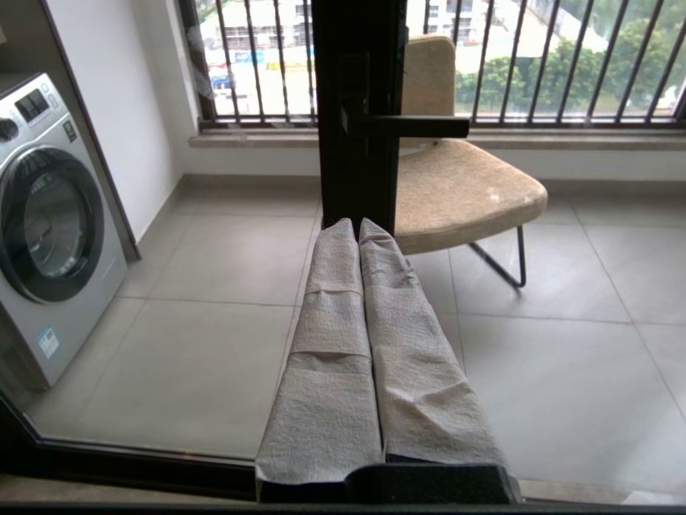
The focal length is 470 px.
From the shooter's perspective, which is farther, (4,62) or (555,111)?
(555,111)

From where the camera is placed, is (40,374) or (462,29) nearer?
(40,374)

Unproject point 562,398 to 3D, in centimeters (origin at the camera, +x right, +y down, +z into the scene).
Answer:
(63.3, 41.0, 136.3)

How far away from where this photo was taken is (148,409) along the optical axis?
4.447 ft

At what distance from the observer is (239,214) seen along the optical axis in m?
2.080

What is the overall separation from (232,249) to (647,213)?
1.715 meters

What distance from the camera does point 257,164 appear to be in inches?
85.83

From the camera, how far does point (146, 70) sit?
188.2 cm

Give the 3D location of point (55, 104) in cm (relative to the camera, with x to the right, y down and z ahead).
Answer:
(-85.5, -45.3, 134.0)

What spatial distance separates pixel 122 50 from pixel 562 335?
6.096 ft

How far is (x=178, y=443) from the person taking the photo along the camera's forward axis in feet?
4.153

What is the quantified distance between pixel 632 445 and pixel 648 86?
58.17 inches

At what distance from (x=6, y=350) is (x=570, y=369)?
1.632 m

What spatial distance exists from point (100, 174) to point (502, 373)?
147.1cm

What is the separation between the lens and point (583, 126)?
2055mm

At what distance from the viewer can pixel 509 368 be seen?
144.6 cm

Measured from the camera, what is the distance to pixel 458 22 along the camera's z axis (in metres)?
1.901

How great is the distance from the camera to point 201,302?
5.529 feet

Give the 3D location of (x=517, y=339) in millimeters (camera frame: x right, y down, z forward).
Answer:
(563, 270, 1530)

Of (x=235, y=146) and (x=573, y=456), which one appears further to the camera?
(x=235, y=146)

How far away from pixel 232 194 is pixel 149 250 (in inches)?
19.33
